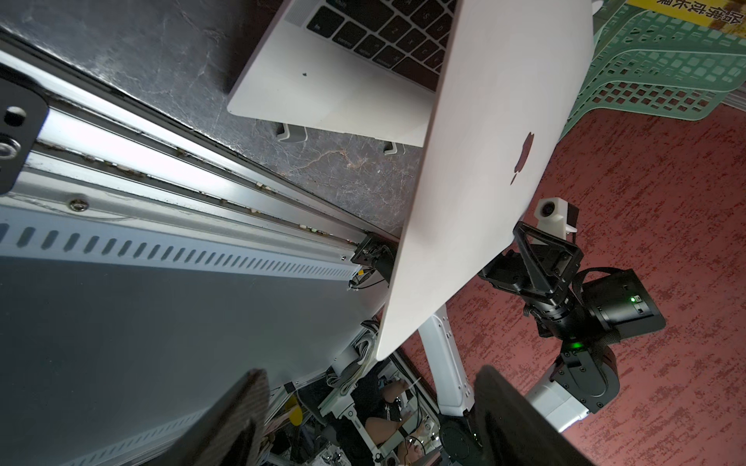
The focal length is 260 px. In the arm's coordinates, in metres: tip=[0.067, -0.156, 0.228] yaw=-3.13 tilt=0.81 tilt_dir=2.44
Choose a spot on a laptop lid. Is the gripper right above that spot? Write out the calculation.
Laptop lid: pixel (519, 55)
Going straight down, the gripper lands at: (183, 100)
Gap right in the image: about 0.129 m
Gap up in the image: about 0.052 m
Image right, in the arm's axes = (cos(yaw), sin(yaw)) = (cos(-3.13), sin(-3.13)) = (-1.000, -0.012)
Image up, in the arm's axes = (-sin(yaw), cos(yaw)) = (0.012, -1.000)
Move = gap right * image right + gap up * image up = 0.129 * (-1.000, -0.012) + 0.052 * (0.012, -1.000) = (-0.128, -0.054) m
New position = tip + move = (0.067, -0.156) + (-0.128, -0.054) = (-0.061, -0.210) m
Length of the move = sqrt((-0.128)^2 + (-0.054)^2) = 0.139 m
Lined up (within 0.02 m)? 0.139 >= 0.02, so no
